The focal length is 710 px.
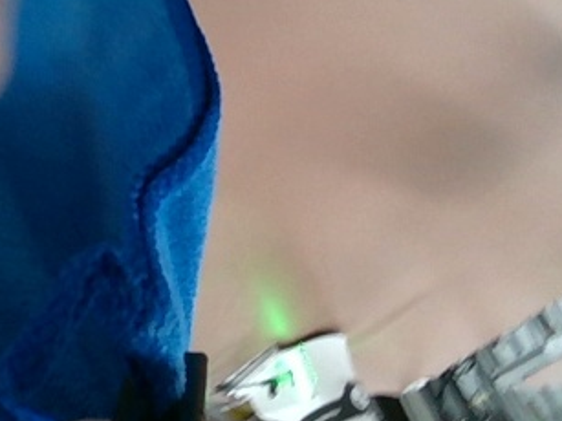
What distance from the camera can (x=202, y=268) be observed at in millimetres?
881

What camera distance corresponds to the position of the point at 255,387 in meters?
1.299

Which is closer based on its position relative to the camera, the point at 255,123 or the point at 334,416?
the point at 255,123

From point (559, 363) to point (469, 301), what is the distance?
3.826ft

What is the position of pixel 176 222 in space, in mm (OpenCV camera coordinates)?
(-32, 3, 212)

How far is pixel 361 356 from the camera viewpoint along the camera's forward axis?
146.0 centimetres

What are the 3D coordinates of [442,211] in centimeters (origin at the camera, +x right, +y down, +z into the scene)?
(22.4, -0.1, 102.7)

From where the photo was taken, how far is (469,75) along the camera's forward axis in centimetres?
76.0

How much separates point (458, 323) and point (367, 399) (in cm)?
39.0

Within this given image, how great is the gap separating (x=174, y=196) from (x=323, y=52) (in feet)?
1.464

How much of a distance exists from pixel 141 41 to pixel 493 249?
1087mm

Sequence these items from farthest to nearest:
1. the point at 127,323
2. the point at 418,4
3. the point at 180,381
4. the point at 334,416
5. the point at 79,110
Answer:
the point at 334,416, the point at 418,4, the point at 79,110, the point at 127,323, the point at 180,381

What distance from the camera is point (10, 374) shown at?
195 mm

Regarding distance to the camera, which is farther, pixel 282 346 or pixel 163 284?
pixel 282 346

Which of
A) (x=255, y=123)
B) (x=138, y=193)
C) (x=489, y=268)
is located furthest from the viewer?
(x=489, y=268)

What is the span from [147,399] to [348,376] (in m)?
1.142

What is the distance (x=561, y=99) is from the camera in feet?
2.936

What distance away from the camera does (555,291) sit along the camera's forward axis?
164.2 cm

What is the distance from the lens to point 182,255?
215mm

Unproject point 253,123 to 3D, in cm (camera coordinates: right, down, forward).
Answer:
(-2.7, -8.3, 67.5)

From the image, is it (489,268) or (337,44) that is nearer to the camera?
(337,44)

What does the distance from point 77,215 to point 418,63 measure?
527mm

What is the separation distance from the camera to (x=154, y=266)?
0.184m
